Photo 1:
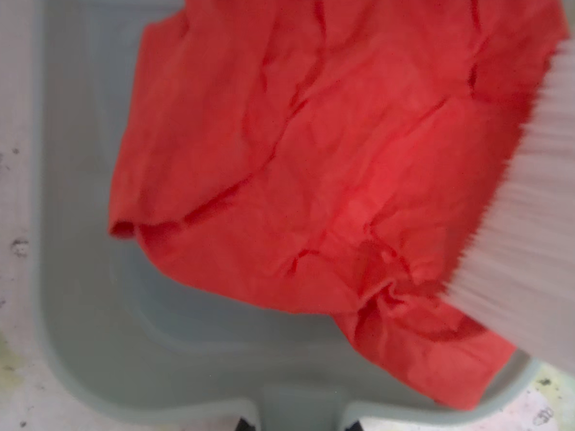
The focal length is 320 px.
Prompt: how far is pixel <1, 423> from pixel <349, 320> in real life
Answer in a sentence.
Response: The 3D distance between pixel <349, 320> and pixel <1, 423> comes to 4.7 inches.

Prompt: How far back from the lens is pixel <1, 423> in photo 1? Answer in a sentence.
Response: Pixel <1, 423> in photo 1 lies at roughly 4.1 inches from the camera.

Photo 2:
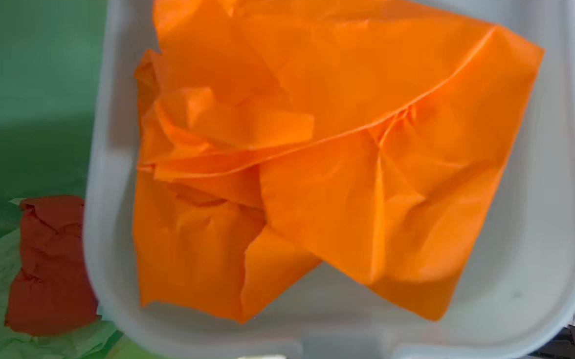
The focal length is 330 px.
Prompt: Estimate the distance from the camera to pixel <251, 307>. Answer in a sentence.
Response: The range from the camera to pixel <251, 307> is 3.2 inches.

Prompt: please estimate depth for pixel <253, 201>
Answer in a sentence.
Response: As far as I can tell, pixel <253, 201> is 3.2 inches from the camera.

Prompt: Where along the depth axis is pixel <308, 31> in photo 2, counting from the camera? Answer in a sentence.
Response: The camera is separated from pixel <308, 31> in photo 2 by 3.1 inches.

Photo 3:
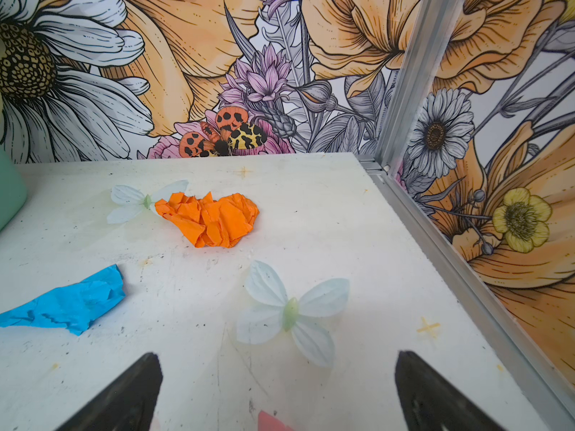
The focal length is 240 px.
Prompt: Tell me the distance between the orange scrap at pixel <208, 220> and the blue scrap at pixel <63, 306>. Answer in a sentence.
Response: The real-world distance between the orange scrap at pixel <208, 220> and the blue scrap at pixel <63, 306> is approximately 5.8 inches.

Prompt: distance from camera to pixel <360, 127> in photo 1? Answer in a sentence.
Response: The camera is separated from pixel <360, 127> in photo 1 by 2.7 inches.

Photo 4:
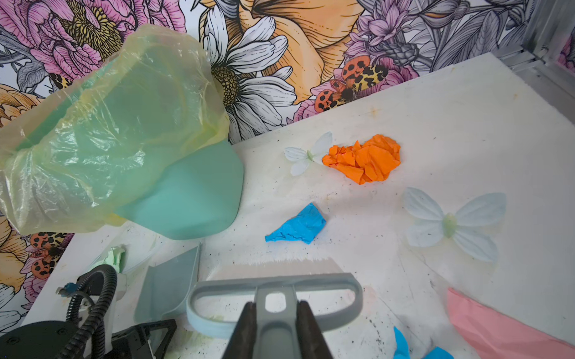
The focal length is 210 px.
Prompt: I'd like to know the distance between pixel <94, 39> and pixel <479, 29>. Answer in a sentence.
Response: Measured point to point, pixel <94, 39> and pixel <479, 29> are 27.0 inches apart.

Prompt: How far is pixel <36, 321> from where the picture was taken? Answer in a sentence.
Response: From where the picture was taken, pixel <36, 321> is about 18.0 inches away.

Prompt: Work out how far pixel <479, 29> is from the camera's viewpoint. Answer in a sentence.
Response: Pixel <479, 29> lies at roughly 15.7 inches from the camera.

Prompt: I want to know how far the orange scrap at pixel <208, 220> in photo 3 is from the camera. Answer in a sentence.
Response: The distance from the camera to the orange scrap at pixel <208, 220> in photo 3 is 11.1 inches.

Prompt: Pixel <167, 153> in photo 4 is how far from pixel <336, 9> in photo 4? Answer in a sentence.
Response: Going straight from pixel <336, 9> in photo 4 to pixel <167, 153> in photo 4 covers 13.5 inches.

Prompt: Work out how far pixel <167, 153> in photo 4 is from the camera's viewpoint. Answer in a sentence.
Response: Along the camera's viewing axis, pixel <167, 153> in photo 4 is 9.9 inches out.

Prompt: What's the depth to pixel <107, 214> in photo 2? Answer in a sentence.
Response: Relative to the camera, pixel <107, 214> in photo 2 sits at a depth of 3.5 inches.

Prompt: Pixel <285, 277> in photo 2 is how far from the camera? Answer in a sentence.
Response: In camera coordinates, pixel <285, 277> in photo 2 has a depth of 3.2 inches.

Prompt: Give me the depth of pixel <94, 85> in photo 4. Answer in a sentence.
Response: The distance between the lens and pixel <94, 85> in photo 4 is 8.1 inches.

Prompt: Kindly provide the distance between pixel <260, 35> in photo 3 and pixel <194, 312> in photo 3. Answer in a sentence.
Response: The straight-line distance between pixel <260, 35> in photo 3 and pixel <194, 312> in photo 3 is 13.7 inches.

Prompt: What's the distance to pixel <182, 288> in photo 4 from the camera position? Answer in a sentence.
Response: As far as I can tell, pixel <182, 288> in photo 4 is 14.0 inches from the camera.

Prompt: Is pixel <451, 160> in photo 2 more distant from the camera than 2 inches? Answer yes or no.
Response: yes

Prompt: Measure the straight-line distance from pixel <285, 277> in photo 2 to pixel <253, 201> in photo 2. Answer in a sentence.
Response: The straight-line distance between pixel <285, 277> in photo 2 and pixel <253, 201> in photo 2 is 0.7 inches.

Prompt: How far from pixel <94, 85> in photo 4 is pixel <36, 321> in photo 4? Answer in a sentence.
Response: The distance separating pixel <36, 321> in photo 4 and pixel <94, 85> in photo 4 is roughly 25.3 inches.

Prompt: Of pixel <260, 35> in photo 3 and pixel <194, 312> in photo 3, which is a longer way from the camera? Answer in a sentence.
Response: Seen from the camera, of pixel <260, 35> in photo 3 and pixel <194, 312> in photo 3 the further one is pixel <260, 35> in photo 3.

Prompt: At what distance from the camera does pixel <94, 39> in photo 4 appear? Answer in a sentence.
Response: The range from the camera to pixel <94, 39> in photo 4 is 15.2 inches.

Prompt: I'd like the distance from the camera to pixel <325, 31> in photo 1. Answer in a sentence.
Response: The range from the camera to pixel <325, 31> in photo 1 is 2.6 inches.

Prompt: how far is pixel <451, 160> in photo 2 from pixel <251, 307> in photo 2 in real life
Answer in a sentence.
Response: Pixel <251, 307> in photo 2 and pixel <451, 160> in photo 2 are 2.3 inches apart.

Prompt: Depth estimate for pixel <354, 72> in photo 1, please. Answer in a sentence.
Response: The z-distance from the camera to pixel <354, 72> in photo 1 is 2.6 inches.

